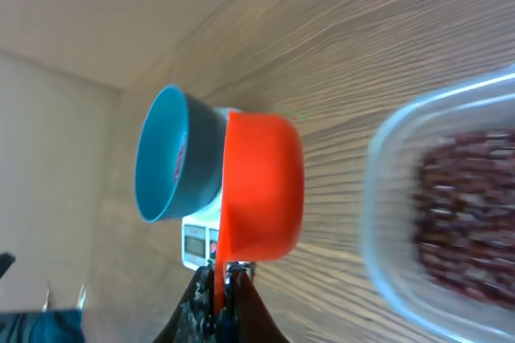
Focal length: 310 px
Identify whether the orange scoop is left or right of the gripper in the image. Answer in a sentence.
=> To bring the tool in line with the orange scoop, nudge it right.
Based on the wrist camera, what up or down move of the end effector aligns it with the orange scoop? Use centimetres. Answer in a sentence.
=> The vertical component of the orange scoop's offset from the gripper axis, in the wrist image, is 1.8 cm up.
